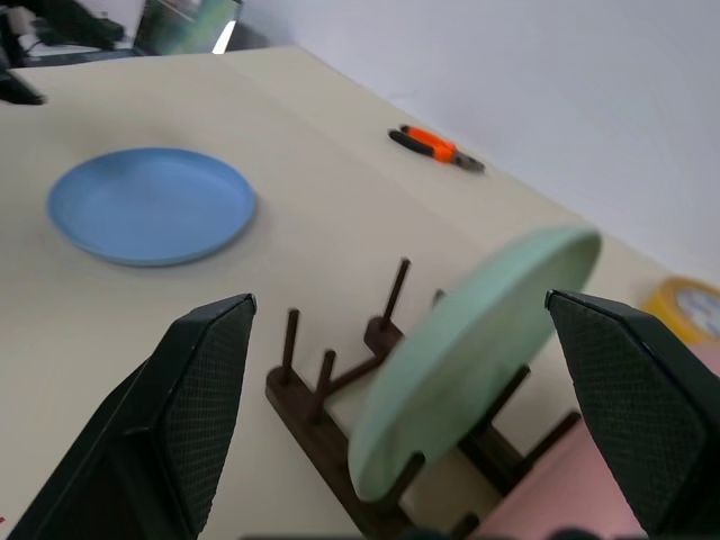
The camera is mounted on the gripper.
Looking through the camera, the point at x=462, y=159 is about 61.3 centimetres away.
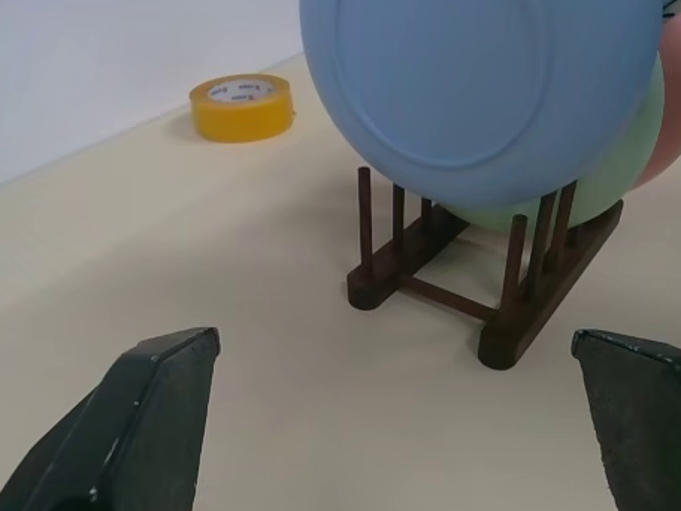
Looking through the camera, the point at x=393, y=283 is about 36.2 centimetres away.
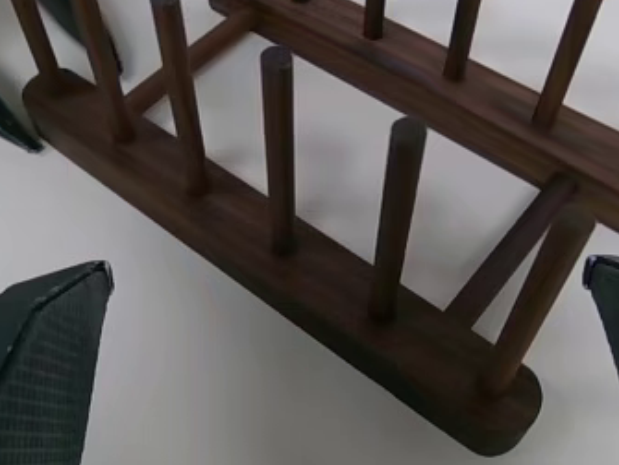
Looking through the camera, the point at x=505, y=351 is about 17.7 centimetres away.
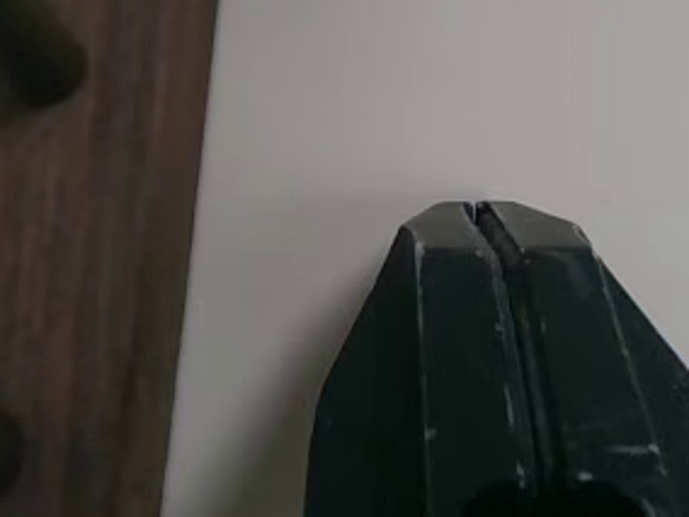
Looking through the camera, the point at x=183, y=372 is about 10.7 centimetres away.
